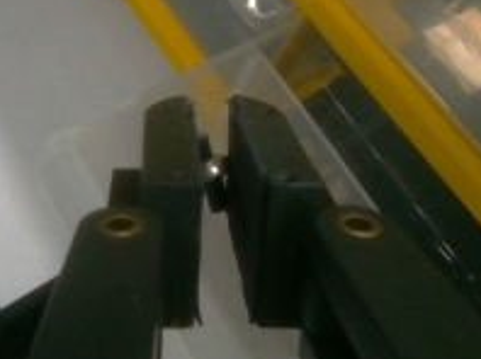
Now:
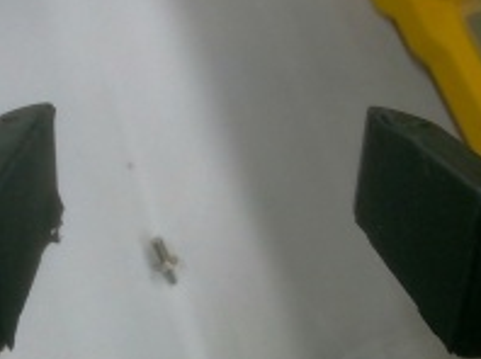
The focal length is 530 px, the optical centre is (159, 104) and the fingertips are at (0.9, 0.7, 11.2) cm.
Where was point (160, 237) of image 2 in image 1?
out of view
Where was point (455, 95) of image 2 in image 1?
[134, 6]
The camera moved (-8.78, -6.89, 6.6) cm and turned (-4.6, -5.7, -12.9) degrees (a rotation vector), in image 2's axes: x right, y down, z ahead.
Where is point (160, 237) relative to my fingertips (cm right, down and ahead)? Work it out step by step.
In image 1: out of view, so can't triangulate
Depth ≈ 18.7 cm
Right of the camera = (x - centre x) · depth / focal length = (160 - 159) · 18.7 / 530 = 0.0 cm
Down from the camera = (y - centre y) · depth / focal length = (237 - 104) · 18.7 / 530 = 4.7 cm
From the fingertips = (right, down, depth) - fingertips = (0.0, 4.7, 18.7) - (0.9, 0.7, 11.2) = (-0.9, 4.0, 7.5) cm
Between the fingers? no
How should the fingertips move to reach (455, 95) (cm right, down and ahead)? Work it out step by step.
In image 1: (134, 6)
Lens distortion: small
Corrected for the turn = (134, 6) rotated by (4.6, 5.7, 12.9) degrees = (214, -36)
Parallax in x = 214 - 455 = -241 px
Pixels from centre = 214 - 159 = 55 px
Depth = (focal length · move right - pixels from centre · move ahead) / parallax = (530 · (-8.78) - 55 · 6.6) / (-241) = (-4653.4 - 363) / (-241) = -5016.4 / (-241) = 20.8 cm
Right of the camera = (x - centre x) · depth / focal length = (455 - 159) · 20.8 / 530 = 11.6 cm
Down from the camera = (y - centre y) · depth / focal length = (95 - 104) · 20.8 / 530 = -0.4 cm
From the fingertips = (right, down, depth) - fingertips = (11.6, -0.4, 20.8) - (0.9, 0.7, 11.2) = (10.7, -1.1, 9.6) cm
Between the fingers? no
